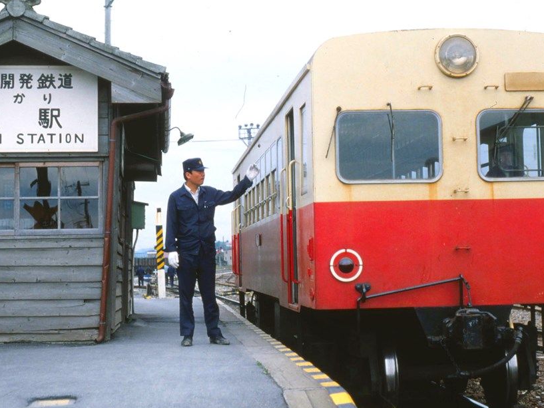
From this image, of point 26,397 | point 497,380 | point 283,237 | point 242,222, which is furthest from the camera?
point 242,222

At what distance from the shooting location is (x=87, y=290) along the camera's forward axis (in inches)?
365

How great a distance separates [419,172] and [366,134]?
0.54 meters

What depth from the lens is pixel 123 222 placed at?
1243 centimetres

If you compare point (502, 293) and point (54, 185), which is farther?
point (54, 185)

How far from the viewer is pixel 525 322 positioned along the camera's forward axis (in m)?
15.3

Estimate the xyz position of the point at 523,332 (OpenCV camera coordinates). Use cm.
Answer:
(210, 107, 698)

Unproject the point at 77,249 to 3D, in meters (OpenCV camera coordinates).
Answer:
(-2.14, 0.50, 9.30)

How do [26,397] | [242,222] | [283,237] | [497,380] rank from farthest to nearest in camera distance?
1. [242,222]
2. [283,237]
3. [497,380]
4. [26,397]

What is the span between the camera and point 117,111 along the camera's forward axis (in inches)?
380

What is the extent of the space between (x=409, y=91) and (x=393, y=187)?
824 mm

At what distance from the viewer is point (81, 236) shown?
9.35 meters

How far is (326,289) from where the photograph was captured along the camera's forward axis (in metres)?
6.73

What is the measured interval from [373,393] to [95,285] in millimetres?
3591

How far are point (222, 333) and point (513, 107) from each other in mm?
5178

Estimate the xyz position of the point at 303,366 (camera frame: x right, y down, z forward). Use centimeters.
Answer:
(27, 141, 732)

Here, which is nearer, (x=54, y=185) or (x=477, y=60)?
(x=477, y=60)

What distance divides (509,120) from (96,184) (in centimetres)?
471

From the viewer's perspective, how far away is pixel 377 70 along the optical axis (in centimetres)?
700

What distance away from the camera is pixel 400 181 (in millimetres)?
6907

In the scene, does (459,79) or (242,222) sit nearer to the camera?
(459,79)

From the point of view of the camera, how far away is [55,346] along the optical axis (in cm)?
895

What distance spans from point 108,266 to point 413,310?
12.5ft
